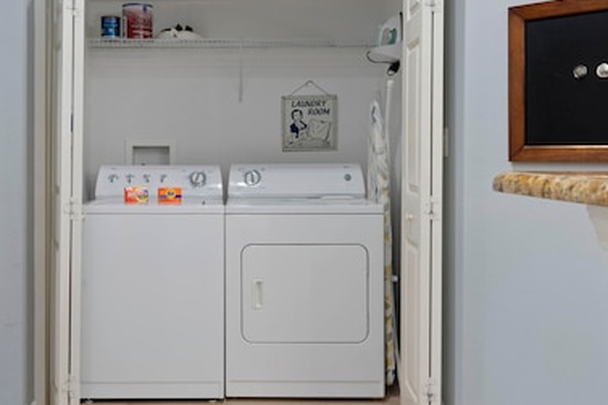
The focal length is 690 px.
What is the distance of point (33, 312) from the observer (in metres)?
2.62

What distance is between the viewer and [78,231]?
2451mm

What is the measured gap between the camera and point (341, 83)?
380cm

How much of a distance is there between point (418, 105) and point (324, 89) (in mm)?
1294

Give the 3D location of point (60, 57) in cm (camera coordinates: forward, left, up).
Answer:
(246, 90, 53)

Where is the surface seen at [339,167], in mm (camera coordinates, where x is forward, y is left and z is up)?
(3555, -175, 181)

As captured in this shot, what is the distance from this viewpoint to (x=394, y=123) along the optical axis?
3.69 m

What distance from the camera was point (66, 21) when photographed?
237cm

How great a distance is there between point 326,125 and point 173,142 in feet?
2.76

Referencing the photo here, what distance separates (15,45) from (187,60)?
134 cm

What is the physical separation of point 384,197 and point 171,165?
1.14 meters

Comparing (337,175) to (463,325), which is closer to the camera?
(463,325)

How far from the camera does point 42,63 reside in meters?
2.59

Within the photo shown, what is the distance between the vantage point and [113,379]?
120 inches

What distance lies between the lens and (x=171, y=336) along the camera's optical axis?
3.08m

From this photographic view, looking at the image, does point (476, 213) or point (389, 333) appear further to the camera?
point (389, 333)

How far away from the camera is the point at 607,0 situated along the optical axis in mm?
2203

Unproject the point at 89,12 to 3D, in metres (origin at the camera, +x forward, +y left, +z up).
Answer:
(3.64, 1.16, 1.04)

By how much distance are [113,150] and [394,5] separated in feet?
5.50

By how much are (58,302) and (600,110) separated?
6.29ft

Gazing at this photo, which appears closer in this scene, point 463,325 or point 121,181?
point 463,325
